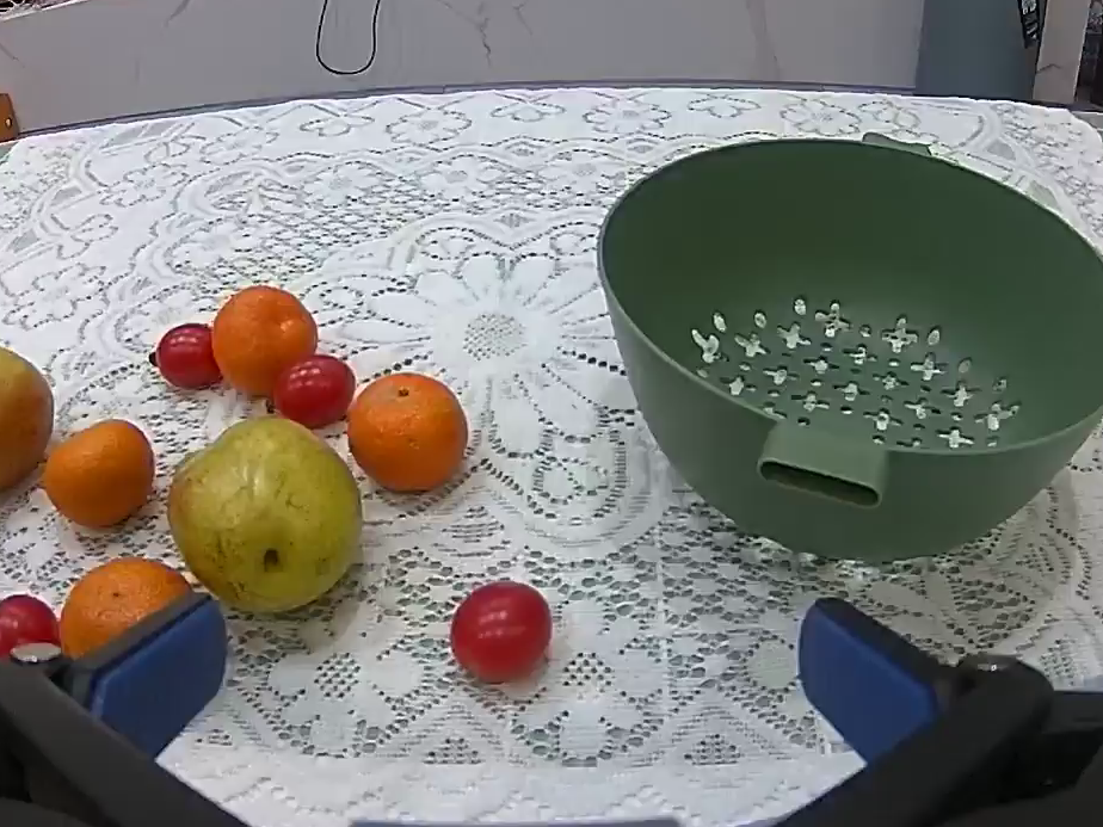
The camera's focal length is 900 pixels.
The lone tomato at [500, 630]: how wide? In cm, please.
About 3.2 centimetres.
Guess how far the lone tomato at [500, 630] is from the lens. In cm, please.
About 26.1 centimetres.
